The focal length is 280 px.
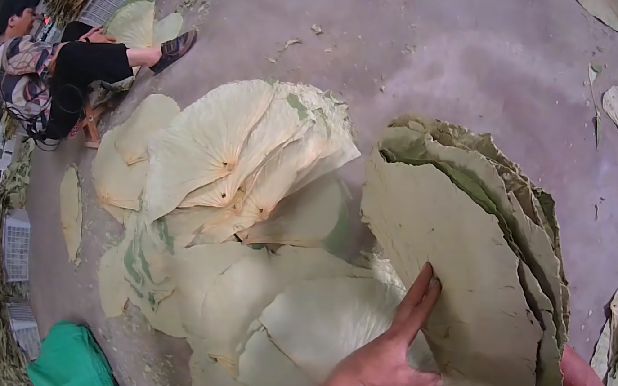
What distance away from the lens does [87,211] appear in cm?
108.9

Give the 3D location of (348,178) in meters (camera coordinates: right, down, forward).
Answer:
(0.083, -0.031, 0.579)

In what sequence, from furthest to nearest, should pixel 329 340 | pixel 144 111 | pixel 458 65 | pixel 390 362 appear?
pixel 144 111, pixel 458 65, pixel 329 340, pixel 390 362

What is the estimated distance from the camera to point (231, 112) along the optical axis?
638 mm

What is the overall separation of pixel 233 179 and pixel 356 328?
1.283 ft

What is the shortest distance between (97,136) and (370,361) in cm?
142.2

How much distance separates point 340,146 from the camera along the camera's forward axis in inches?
22.87

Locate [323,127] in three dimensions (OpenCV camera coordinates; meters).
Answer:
(0.030, -0.138, 0.570)

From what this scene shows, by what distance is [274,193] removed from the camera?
22.29 inches

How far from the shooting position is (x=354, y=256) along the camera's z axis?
0.547 m

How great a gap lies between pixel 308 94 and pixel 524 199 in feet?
1.839

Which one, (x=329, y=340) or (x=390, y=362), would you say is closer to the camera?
(x=390, y=362)

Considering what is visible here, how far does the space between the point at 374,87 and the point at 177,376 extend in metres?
1.085

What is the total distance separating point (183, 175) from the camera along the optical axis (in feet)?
2.000

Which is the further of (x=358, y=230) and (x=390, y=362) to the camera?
(x=358, y=230)

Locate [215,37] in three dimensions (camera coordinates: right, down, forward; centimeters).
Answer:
(-34.5, -55.8, 84.0)

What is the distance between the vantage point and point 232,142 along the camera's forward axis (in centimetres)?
59.3

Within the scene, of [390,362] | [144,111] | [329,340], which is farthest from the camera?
[144,111]

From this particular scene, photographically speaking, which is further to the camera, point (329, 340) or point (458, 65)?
point (458, 65)

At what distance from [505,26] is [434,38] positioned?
21.5 centimetres

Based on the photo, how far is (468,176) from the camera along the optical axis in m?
0.197

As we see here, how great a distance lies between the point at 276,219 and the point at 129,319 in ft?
2.659

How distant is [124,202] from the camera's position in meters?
0.873
